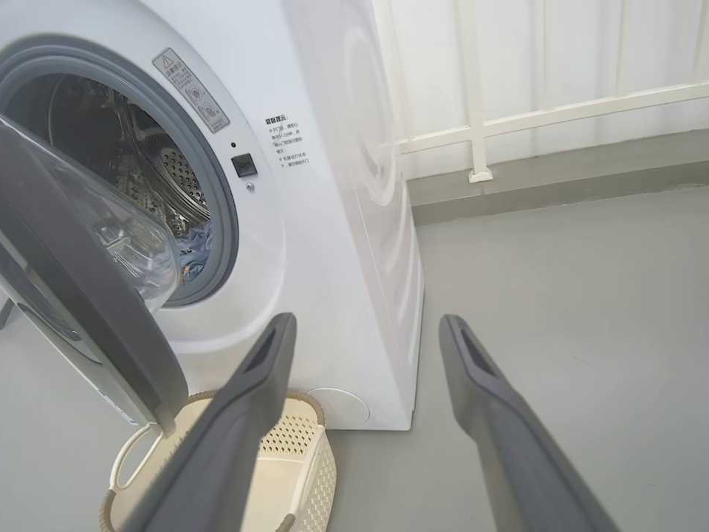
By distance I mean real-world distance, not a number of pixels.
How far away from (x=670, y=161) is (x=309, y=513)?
4.123 feet

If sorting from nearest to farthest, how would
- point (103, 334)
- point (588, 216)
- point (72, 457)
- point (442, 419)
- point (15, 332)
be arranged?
point (103, 334) < point (442, 419) < point (72, 457) < point (588, 216) < point (15, 332)

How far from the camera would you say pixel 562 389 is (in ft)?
1.91

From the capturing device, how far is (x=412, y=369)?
634mm

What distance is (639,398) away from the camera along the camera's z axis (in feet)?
1.75

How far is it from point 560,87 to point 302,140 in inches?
43.85

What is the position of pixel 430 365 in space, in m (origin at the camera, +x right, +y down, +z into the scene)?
(0.147, 0.195, 0.700)

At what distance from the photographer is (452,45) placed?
1132mm

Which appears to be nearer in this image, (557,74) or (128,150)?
(128,150)

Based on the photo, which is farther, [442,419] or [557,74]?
[557,74]

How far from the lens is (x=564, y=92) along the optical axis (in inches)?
44.57

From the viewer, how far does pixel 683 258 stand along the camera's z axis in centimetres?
77.3

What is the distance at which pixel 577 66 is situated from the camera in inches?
42.91

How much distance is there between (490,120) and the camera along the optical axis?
1203 millimetres

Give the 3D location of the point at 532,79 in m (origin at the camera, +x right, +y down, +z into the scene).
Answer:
(0.538, -0.566, 1.133)

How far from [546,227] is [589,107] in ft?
1.38

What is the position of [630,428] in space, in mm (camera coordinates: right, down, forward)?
(400, 235, 499)

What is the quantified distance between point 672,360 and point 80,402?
4.219ft

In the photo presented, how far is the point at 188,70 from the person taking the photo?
352mm

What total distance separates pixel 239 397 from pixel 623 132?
1520 millimetres

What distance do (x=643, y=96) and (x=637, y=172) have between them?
0.25 meters

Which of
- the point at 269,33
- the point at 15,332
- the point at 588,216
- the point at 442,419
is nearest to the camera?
the point at 269,33

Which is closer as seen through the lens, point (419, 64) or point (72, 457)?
point (72, 457)
